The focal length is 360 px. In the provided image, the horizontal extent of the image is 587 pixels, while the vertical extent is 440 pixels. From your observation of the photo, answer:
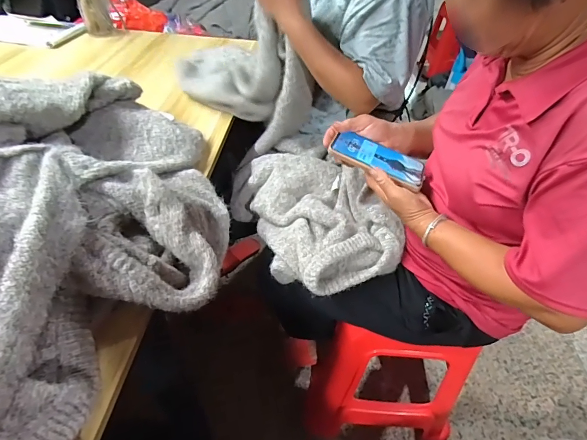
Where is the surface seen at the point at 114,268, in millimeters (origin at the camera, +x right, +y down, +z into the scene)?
(-210, 58, 446)

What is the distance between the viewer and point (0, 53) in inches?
39.68

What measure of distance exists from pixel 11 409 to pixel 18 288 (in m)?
0.11

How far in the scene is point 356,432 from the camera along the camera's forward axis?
1.00 meters

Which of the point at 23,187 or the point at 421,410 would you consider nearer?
the point at 23,187

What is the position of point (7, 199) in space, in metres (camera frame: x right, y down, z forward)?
(-0.312, -0.022, 0.423)

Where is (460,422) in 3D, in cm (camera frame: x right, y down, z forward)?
(48.8, 58.8, 101.4)

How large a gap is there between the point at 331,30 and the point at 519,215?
543 mm

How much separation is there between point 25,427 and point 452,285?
0.56m

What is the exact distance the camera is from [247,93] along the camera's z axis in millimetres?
802

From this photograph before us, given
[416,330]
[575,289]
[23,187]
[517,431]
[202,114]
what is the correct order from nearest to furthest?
1. [575,289]
2. [23,187]
3. [416,330]
4. [202,114]
5. [517,431]

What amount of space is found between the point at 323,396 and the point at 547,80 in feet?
2.87

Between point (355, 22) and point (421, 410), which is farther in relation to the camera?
point (421, 410)

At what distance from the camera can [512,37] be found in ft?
1.34

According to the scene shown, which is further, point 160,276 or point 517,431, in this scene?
point 517,431

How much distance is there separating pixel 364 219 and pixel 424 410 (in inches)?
21.65

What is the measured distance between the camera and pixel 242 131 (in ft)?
4.55

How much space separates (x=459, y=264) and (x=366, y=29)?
0.49 metres

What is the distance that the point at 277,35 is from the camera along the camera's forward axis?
72.5cm

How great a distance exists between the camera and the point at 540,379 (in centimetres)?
109.0

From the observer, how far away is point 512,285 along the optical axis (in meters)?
0.43

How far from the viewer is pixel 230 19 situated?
82.89 inches

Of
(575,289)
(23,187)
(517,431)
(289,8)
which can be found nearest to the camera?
(575,289)
